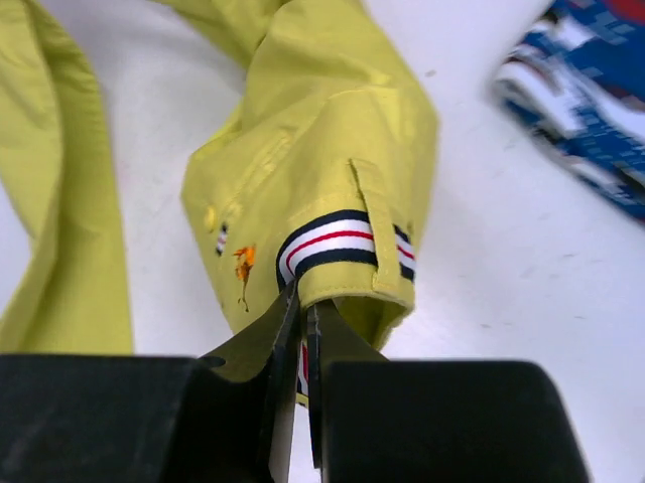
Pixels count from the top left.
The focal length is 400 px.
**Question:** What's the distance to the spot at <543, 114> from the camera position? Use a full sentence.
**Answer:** In this image, the depth of the spot at <543, 114> is roughly 37.1 cm.

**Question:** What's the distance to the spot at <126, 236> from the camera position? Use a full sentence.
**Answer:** In this image, the depth of the spot at <126, 236> is roughly 40.2 cm.

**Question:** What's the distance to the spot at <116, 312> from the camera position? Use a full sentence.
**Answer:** In this image, the depth of the spot at <116, 312> is roughly 38.7 cm.

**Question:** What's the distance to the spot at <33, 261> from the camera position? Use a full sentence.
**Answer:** In this image, the depth of the spot at <33, 261> is roughly 36.6 cm.

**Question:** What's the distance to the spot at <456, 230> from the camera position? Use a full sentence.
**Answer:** In this image, the depth of the spot at <456, 230> is roughly 39.2 cm.

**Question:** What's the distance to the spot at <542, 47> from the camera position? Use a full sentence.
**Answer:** In this image, the depth of the spot at <542, 47> is roughly 37.6 cm.

